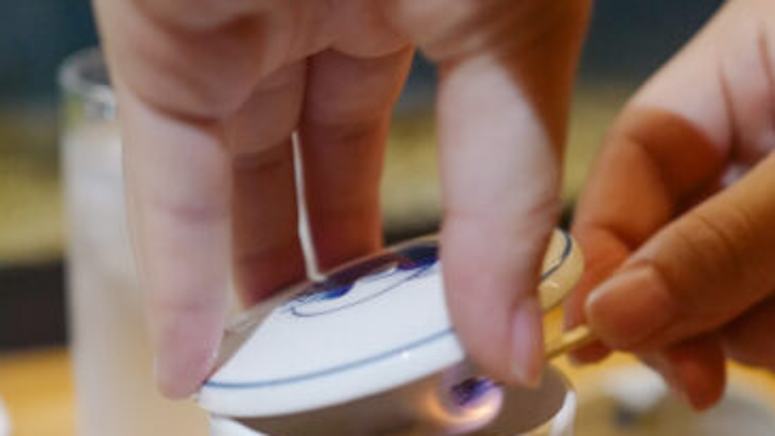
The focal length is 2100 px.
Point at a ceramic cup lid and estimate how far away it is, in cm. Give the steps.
Position in the image: (352, 332)
Opposite edges: (201, 388), (575, 254)
Span in the image = sqrt((575 - 201)**2 + (388 - 254)**2) = 397 px
Physical span ~ 7.2 cm
Depth = focal length * physical span / span in the image = 2100 * 7.2 / 397 = 38.1 cm
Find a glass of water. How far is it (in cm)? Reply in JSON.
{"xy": [118, 371], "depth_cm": 53.8}
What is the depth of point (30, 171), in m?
0.763
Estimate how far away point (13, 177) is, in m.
0.758
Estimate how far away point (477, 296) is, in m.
0.364
